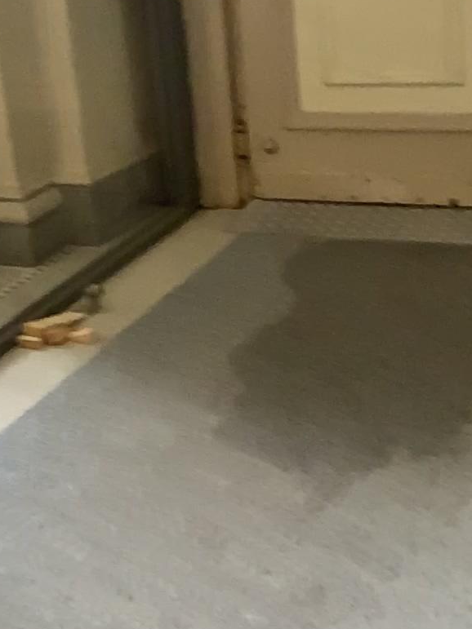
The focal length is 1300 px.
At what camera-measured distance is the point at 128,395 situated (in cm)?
343

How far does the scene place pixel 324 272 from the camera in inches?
165

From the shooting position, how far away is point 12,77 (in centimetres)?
448

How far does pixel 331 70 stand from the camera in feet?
15.0

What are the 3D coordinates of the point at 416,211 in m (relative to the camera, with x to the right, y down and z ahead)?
(0.63, -0.36, 4.58)

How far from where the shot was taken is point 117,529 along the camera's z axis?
111 inches

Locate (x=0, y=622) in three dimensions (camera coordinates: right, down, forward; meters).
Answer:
(-0.45, 0.59, 2.53)

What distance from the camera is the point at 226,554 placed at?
2.69 m

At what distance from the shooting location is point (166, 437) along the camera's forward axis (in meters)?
3.19

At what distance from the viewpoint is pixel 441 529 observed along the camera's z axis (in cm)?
271

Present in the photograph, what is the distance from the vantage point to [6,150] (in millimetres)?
4513
